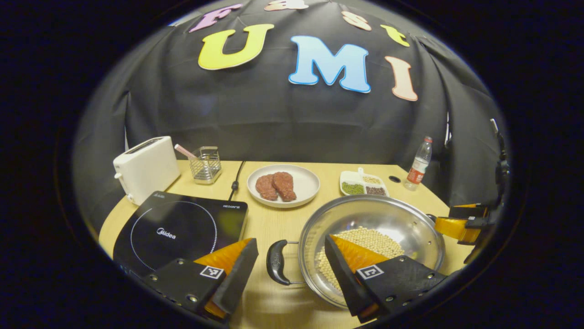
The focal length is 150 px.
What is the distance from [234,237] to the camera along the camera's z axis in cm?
21.0

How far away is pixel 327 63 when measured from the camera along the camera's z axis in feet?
1.526

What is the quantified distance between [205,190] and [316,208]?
0.347 metres

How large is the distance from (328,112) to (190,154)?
572 millimetres

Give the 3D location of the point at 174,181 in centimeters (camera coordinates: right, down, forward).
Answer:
(-43.9, 5.9, 41.3)

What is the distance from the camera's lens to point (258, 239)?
266 millimetres

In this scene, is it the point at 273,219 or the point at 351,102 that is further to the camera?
the point at 351,102

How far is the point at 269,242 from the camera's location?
26.1 centimetres

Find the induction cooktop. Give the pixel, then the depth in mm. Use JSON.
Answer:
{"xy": [178, 228], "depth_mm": 191}

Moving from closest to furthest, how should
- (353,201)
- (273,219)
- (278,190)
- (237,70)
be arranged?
(353,201) → (273,219) → (278,190) → (237,70)

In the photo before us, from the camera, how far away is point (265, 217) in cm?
33.1

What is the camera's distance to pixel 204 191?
0.405 metres

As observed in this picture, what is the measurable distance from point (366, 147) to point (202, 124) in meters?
0.804

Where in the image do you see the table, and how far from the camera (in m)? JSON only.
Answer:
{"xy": [269, 224], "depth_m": 0.312}

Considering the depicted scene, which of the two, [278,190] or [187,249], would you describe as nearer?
[187,249]

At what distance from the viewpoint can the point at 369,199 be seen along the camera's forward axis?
28.8cm

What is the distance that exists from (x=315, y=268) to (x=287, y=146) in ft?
1.804

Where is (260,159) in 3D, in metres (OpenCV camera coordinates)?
(-0.145, -0.040, 0.663)

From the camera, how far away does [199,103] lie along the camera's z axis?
494 millimetres
